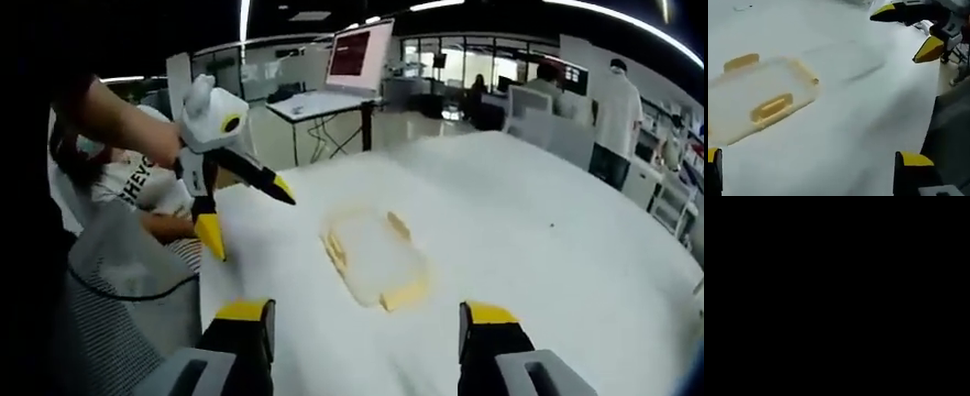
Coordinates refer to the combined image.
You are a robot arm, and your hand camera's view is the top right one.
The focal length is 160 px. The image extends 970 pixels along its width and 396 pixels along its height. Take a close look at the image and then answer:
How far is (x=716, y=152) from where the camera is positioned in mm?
81

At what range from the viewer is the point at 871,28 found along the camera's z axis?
1.819ft

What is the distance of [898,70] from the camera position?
0.404 m

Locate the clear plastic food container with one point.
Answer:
(751, 100)

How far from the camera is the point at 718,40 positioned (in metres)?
0.259

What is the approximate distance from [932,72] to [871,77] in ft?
1.011

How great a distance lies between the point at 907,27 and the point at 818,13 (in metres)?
0.554

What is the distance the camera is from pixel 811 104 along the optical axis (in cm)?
24.3

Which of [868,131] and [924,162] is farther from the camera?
[868,131]

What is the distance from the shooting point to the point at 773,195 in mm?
143

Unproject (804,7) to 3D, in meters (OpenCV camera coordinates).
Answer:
(-0.116, -0.326, 0.508)

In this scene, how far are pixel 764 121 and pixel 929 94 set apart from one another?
0.394m

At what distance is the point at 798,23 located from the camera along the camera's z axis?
0.405 meters

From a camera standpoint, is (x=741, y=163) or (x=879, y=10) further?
(x=879, y=10)

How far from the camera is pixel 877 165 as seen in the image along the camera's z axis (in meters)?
0.212

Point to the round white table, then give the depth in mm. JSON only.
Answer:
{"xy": [820, 187], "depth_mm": 169}

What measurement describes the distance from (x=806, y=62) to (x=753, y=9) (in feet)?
0.971

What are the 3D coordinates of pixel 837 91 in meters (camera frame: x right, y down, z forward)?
(-0.003, -0.012, 0.279)

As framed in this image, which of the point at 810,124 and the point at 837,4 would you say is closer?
the point at 810,124
